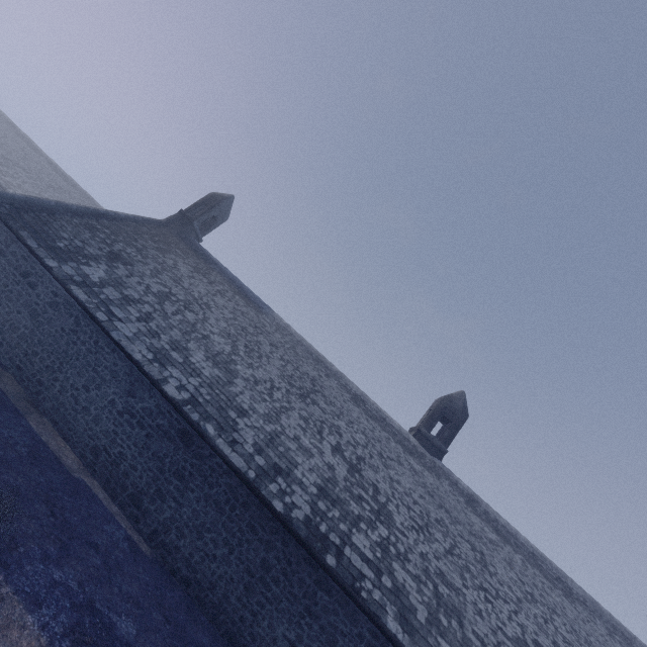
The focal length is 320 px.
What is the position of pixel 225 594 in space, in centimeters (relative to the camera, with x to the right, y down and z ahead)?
(-255, 709, 845)

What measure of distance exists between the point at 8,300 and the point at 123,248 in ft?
16.6

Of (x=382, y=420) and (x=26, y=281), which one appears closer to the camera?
(x=26, y=281)

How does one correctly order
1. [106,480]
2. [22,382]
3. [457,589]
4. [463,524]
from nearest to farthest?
[106,480], [22,382], [457,589], [463,524]

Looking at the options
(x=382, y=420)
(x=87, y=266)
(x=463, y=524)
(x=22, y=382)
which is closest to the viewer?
(x=22, y=382)

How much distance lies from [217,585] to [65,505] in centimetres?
430

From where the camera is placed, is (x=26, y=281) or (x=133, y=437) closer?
(x=133, y=437)

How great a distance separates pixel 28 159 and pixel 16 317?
43004mm

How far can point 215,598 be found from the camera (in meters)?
8.40

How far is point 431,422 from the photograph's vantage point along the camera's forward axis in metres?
17.2

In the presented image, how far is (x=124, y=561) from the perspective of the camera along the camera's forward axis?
744 cm

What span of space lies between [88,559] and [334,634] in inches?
245

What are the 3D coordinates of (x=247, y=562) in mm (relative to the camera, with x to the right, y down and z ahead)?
(-2066, 6473, 8758)

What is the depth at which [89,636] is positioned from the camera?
5.27m

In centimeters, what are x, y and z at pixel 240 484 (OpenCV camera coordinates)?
(-245, 473, 948)

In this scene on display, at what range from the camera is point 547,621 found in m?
12.0

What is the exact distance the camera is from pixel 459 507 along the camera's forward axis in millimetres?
14680

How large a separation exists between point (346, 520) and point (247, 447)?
3891mm

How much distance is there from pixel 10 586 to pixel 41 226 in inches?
513

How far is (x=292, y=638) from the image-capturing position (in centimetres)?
823

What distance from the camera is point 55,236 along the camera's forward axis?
1297 centimetres

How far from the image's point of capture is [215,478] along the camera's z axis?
9.48m

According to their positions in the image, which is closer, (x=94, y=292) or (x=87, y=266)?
(x=94, y=292)
